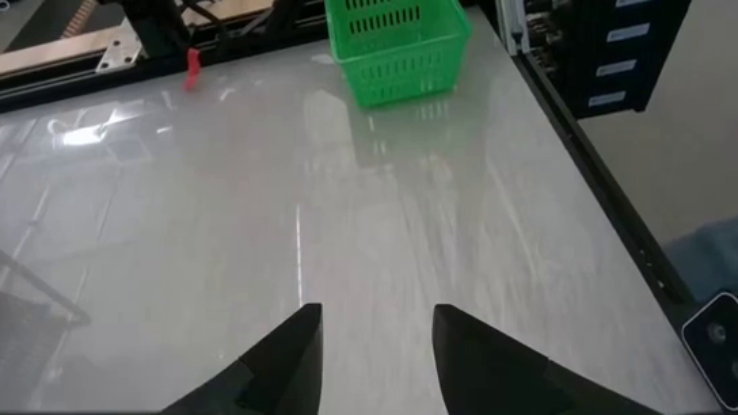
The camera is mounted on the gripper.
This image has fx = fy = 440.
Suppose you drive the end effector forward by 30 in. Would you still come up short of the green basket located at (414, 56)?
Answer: nope
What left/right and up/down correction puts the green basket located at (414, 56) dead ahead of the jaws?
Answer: 1.9 in right, 3.1 in up
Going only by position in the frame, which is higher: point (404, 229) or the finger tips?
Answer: point (404, 229)
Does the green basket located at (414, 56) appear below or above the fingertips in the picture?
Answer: above
